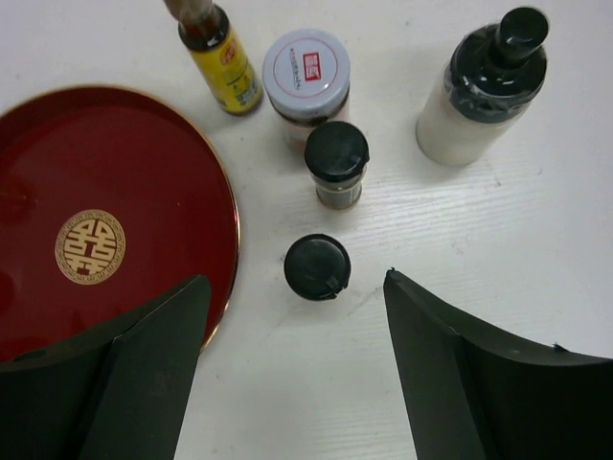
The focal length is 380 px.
the slim amber bottle at x=207, y=34 offset from the jaw tips along pointing direction	18.4cm
the white-lidded jar at x=307, y=67 approach depth from the jaw tips	17.2cm
end effector approach distance the small black-capped bottle at x=492, y=79	13.5cm
the small black-capped bottle at x=492, y=79 left-right offset from the jaws	right: 11.8cm
the white-lidded jar at x=307, y=67 lateral offset from jaws	right: 0.6cm
